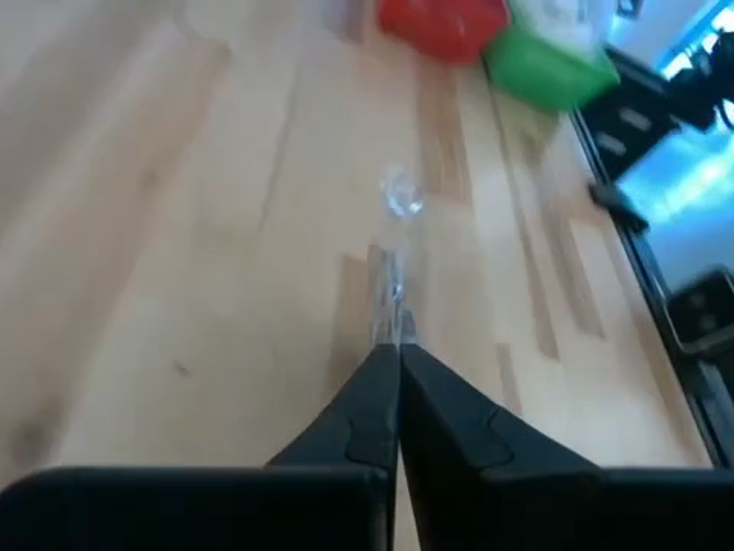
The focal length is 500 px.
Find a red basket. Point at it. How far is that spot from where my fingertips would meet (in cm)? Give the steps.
Where the fingertips would meet: pixel (403, 366), depth ≈ 11.0 cm
Red basket: pixel (448, 28), depth ≈ 42.5 cm
Ahead = object depth - fingertip depth = 42.5 - 11.0 = 31.5 cm
Right of the fingertips ≈ 6.8 cm
Down from the fingertips ≈ -23.6 cm
Distance = √(ahead² + right² + down²) = √(31.5² + 6.8² + (-23.6)²) = 39.9 cm
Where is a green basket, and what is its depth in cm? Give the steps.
Pixel: (540, 71)
Opposite edges: (494, 40), (597, 96)
Size in pixels = √((597 - 494)² + (96 - 40)²) = 117 px
Real size ≈ 11.2 cm
Depth = focal length × real size / size in pixels = 500 × 11.2 / 117 = 47.9 cm
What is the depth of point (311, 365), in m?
0.21
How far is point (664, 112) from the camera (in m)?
0.65
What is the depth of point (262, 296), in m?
0.22
